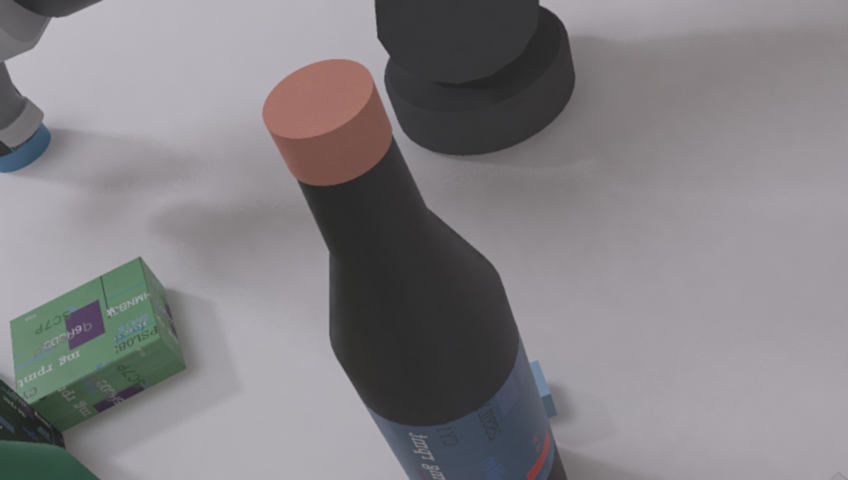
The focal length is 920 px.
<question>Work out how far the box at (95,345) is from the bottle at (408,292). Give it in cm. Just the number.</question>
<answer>27.8</answer>
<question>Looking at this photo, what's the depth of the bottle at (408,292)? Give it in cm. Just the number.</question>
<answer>26.7</answer>
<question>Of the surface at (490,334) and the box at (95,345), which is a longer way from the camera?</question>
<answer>box at (95,345)</answer>
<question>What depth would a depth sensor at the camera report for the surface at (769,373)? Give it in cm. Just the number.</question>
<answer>40.5</answer>
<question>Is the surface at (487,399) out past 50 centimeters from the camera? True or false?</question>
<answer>False.</answer>
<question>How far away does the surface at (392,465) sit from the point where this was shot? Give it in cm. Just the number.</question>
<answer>42.5</answer>
